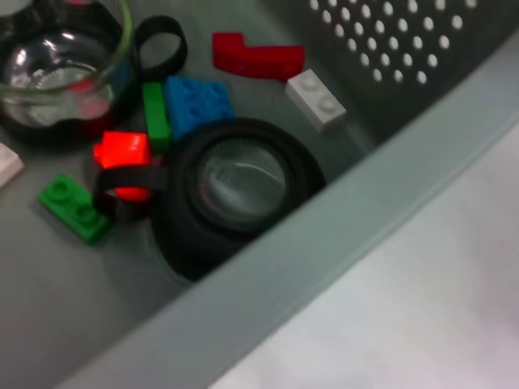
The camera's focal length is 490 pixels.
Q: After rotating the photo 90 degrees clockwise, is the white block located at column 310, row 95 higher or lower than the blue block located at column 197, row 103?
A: lower
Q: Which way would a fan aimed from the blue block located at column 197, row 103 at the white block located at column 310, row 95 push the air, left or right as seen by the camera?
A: right
